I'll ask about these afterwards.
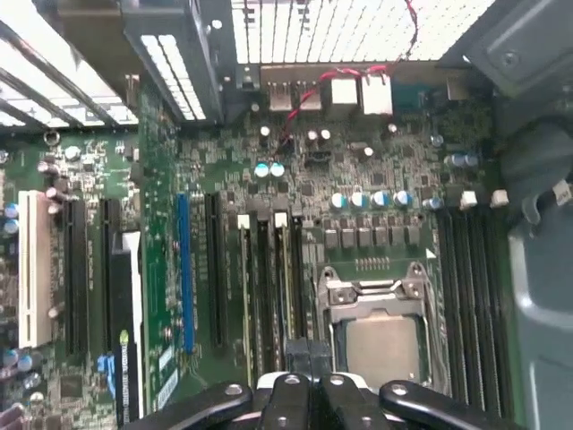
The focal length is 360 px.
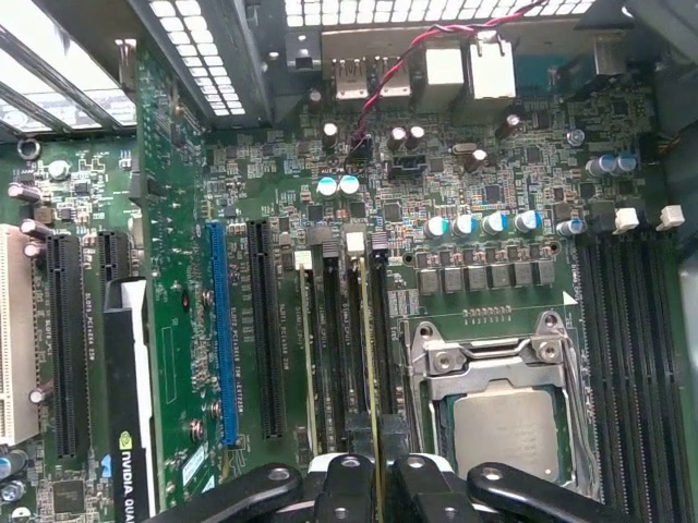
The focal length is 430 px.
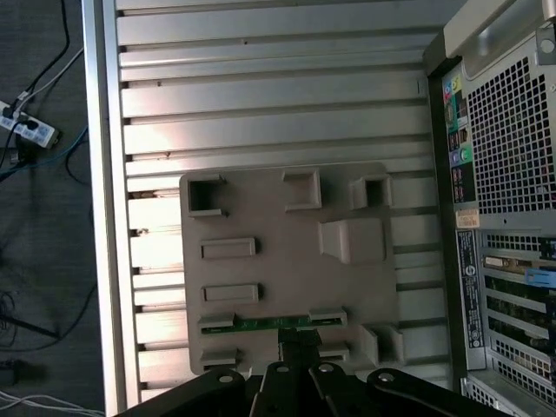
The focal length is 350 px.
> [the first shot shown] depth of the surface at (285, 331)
21.1 centimeters
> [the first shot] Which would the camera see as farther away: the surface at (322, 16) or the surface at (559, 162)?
the surface at (559, 162)
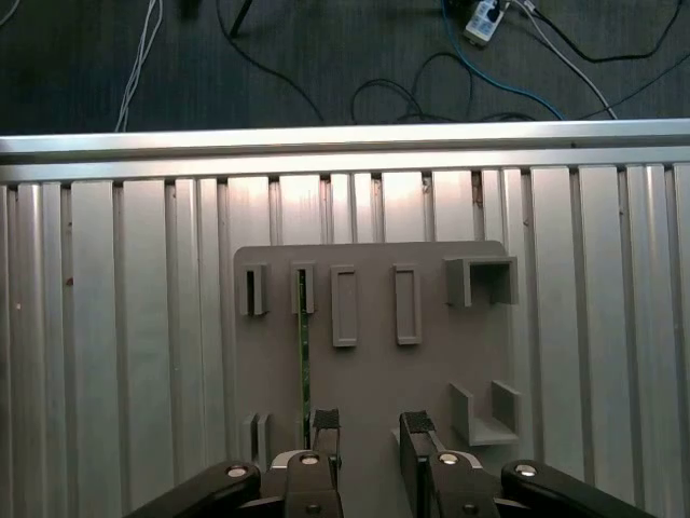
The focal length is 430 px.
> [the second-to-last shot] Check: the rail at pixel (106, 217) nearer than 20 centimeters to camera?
no
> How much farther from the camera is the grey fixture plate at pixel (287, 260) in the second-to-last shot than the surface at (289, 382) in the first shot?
24.0 centimeters
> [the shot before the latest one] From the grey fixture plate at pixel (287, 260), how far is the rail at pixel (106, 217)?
19.4 centimeters
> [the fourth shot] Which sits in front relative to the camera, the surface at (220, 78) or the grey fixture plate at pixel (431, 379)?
the grey fixture plate at pixel (431, 379)
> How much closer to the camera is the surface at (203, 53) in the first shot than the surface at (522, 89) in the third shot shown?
10.9 centimeters
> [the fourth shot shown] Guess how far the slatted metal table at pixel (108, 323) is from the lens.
32.2 centimeters
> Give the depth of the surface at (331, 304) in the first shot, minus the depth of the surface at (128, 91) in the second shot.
9.0 centimeters
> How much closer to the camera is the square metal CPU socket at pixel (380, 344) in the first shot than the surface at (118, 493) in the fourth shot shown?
10.6 centimeters
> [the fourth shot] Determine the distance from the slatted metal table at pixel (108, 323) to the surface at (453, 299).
26.0 centimeters
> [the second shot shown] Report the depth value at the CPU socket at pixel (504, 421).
18.0 centimeters
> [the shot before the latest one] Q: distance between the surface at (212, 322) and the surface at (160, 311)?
6.6 centimeters
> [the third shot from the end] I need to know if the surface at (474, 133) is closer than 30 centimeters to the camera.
yes
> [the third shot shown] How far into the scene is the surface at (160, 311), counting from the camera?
35.8 centimeters
